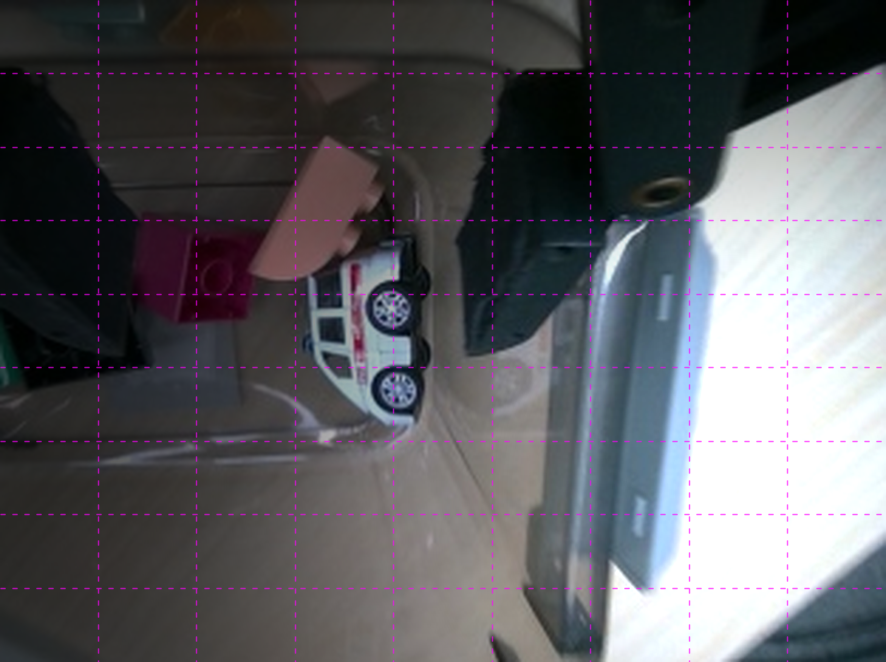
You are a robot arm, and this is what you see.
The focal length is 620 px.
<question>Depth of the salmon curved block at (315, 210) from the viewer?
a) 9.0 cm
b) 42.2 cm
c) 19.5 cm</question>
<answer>c) 19.5 cm</answer>
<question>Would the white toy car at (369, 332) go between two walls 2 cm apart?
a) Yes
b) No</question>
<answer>b) No</answer>
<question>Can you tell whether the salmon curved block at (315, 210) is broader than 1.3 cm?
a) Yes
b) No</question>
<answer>a) Yes</answer>
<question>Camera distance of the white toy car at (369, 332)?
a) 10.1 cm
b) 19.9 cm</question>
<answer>b) 19.9 cm</answer>
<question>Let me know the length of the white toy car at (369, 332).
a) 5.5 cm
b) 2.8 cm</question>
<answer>a) 5.5 cm</answer>
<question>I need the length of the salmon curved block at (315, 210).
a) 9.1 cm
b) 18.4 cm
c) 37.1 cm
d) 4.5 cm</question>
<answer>d) 4.5 cm</answer>
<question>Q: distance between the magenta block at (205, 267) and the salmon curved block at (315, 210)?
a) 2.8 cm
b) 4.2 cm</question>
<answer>b) 4.2 cm</answer>
